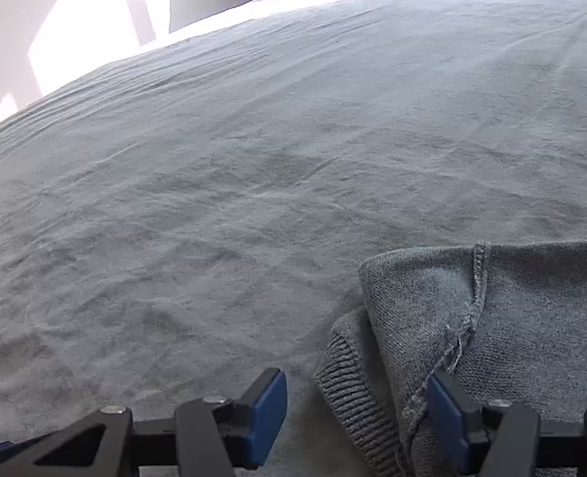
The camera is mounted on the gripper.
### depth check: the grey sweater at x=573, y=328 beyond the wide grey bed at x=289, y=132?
No

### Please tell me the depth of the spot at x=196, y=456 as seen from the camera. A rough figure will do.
In this image, the depth of the spot at x=196, y=456 is roughly 0.07m.

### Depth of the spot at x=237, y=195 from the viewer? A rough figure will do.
From the viewpoint of this photo, the spot at x=237, y=195 is 0.34m away.

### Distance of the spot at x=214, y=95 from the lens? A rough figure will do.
The distance between the lens and the spot at x=214, y=95 is 0.56m.

